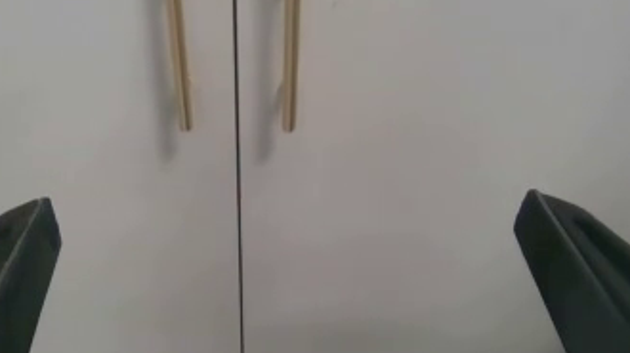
Of point (592,14) and point (453,174), the more distant from the viewpoint is point (453,174).
Measured in 3D, the distance from point (453,174) to point (54,102) is 35cm.
The z-distance from the camera to point (230,44) is 48cm.
Taking depth into account, point (230,44) and point (222,136) are 8cm apart.
From the viewpoint of this photo, point (54,102) is 49cm away.
